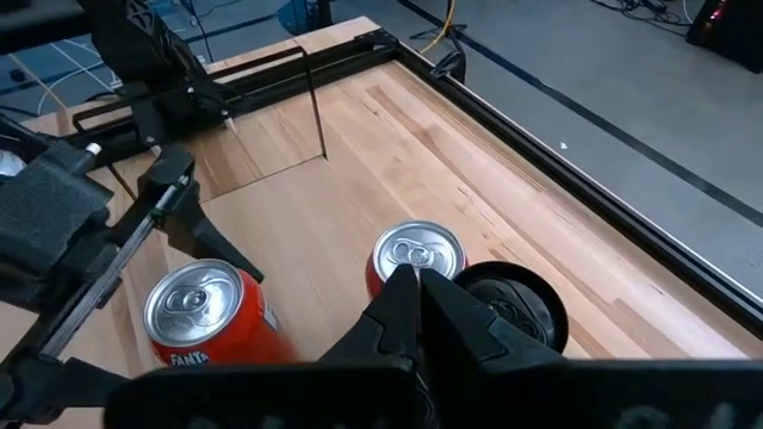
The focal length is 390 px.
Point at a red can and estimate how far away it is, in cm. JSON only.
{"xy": [417, 243], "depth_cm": 23.7}
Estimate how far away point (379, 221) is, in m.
0.461
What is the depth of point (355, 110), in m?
0.604
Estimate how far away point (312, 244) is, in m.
0.387
